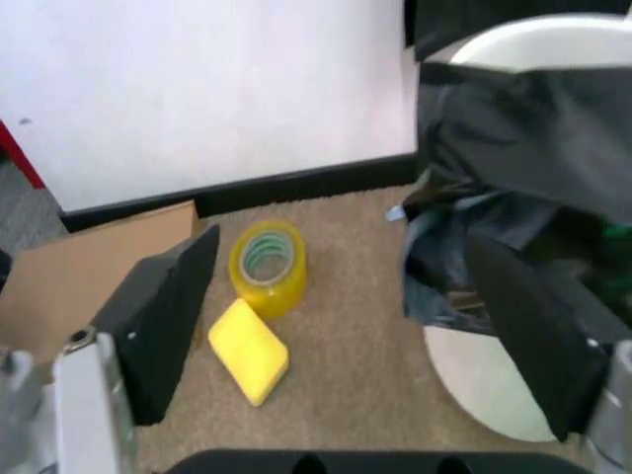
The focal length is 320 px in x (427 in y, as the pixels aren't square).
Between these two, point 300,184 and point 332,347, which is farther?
point 300,184

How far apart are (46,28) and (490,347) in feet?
2.01

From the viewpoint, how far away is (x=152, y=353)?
8.3 cm

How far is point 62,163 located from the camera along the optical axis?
539 millimetres

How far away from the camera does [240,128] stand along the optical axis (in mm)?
534

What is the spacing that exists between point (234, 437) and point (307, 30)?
429 mm

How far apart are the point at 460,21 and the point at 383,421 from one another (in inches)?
16.13

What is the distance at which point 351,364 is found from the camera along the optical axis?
1.468 ft

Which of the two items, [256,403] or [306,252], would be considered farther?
[306,252]

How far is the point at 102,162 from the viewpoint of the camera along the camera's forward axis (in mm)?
545

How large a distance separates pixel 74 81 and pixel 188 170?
0.19 metres

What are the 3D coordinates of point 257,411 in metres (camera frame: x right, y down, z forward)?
(-0.078, 0.171, 0.423)

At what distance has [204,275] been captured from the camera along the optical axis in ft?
0.37

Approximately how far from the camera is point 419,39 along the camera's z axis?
16.53 inches

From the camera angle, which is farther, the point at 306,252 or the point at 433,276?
the point at 306,252

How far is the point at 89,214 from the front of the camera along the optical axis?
23.65 inches

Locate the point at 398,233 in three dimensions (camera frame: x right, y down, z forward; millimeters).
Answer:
(146, -9, 562)
